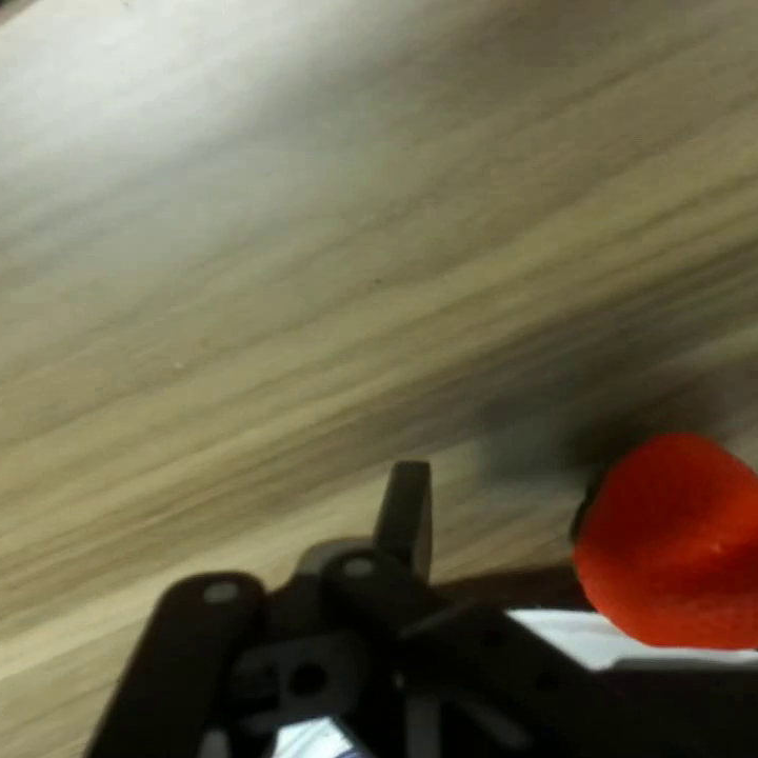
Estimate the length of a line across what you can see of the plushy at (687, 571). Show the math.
Physical size: about 4.2 cm
Edges: (642, 443), (714, 648)
Apparent size = sqrt((714 - 642)^2 + (648 - 443)^2) = 217 px
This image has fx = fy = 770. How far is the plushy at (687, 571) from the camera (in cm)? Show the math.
Distance = focal length * physical size / apparent size = 770 * 4.2 / 217 = 14.9 cm
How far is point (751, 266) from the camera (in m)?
0.162
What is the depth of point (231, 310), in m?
0.170
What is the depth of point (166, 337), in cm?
17.3
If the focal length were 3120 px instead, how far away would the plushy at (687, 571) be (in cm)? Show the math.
Distance = focal length * physical size / apparent size = 3120 * 4.2 / 217 = 60.4 cm
